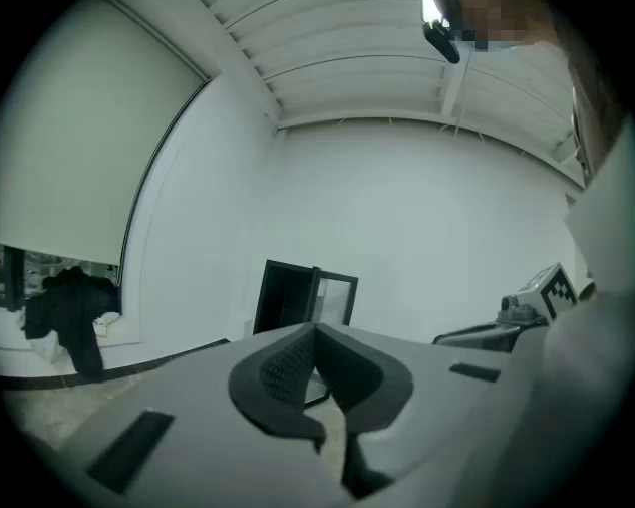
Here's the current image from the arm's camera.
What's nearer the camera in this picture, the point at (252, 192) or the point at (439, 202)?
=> the point at (439, 202)
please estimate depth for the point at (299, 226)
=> 1.4 metres
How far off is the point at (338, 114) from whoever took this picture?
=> 1.3 metres
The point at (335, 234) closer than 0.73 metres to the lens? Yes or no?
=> no
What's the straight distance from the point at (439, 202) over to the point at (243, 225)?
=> 1.9 metres
